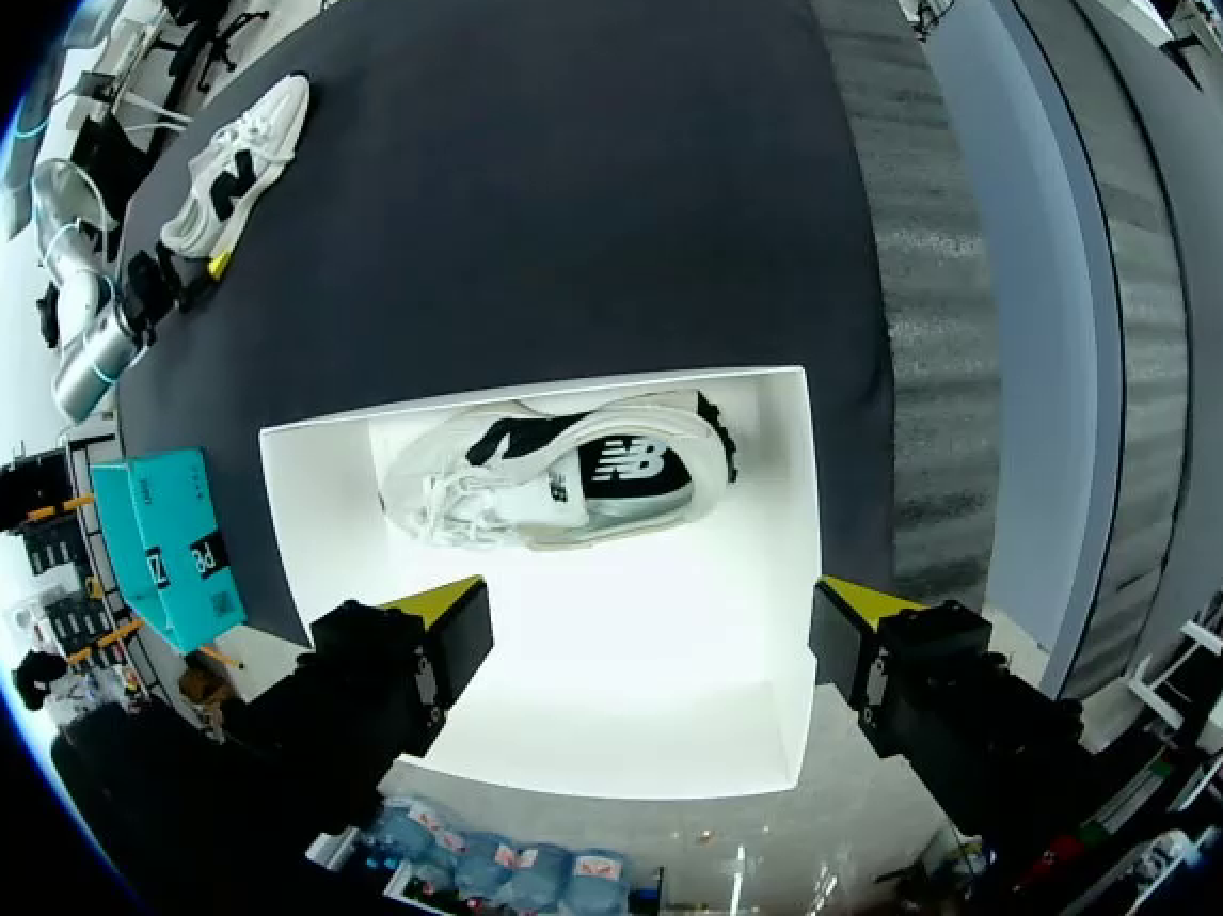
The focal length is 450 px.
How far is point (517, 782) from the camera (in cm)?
26.4
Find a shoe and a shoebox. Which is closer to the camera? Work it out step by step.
Shoe: pixel (509, 472), depth ≈ 29.2 cm
Shoebox: pixel (645, 671), depth ≈ 37.9 cm
Comparison: 29.2 < 37.9
Closer: shoe
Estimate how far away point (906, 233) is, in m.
0.325
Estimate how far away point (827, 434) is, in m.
0.349
